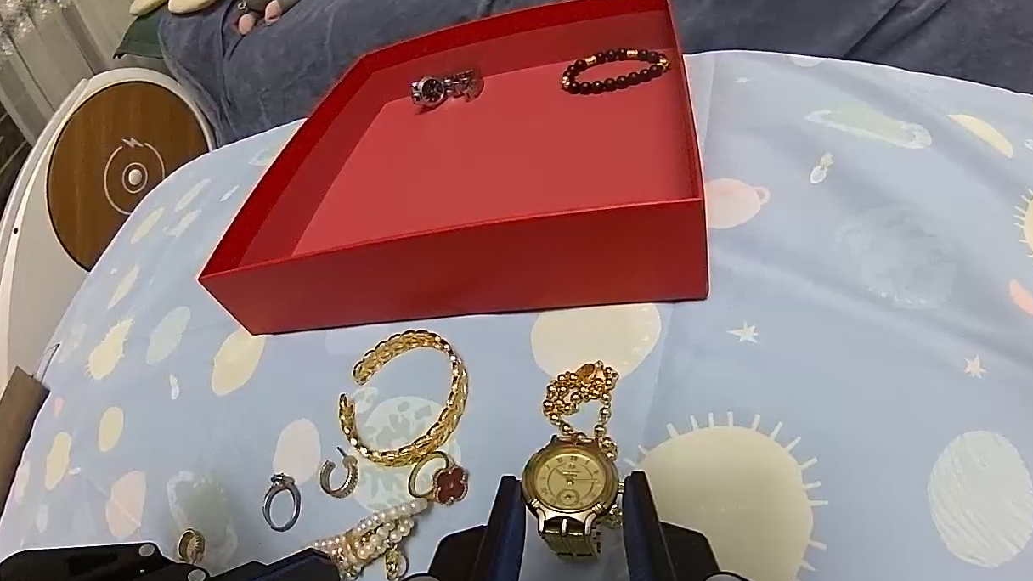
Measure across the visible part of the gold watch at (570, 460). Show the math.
Real span ≈ 2.1 cm
Edge pixels: (527, 460), (616, 460)
Apparent span = 616 − 527 = 89 px
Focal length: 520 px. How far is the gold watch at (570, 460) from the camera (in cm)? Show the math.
Depth = focal length × real span / apparent span = 520 × 2.1 / 89 = 12.3 cm
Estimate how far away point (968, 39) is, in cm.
48.5
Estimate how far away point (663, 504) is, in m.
0.160
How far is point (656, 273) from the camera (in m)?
0.188
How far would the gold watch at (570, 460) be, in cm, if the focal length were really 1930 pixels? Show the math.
Depth = focal length × real span / apparent span = 1930 × 2.1 / 89 = 45.5 cm
